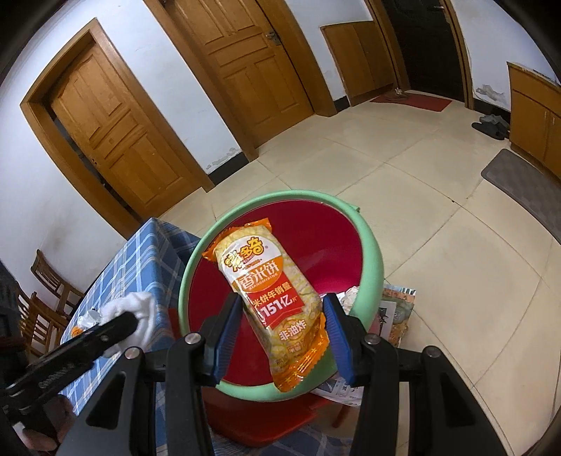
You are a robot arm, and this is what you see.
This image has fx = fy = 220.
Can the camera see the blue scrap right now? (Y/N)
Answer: N.
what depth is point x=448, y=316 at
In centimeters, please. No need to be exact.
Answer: 49 cm.
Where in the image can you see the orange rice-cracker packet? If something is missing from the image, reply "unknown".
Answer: x=274, y=302
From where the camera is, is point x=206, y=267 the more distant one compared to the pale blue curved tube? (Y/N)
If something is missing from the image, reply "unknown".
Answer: unknown
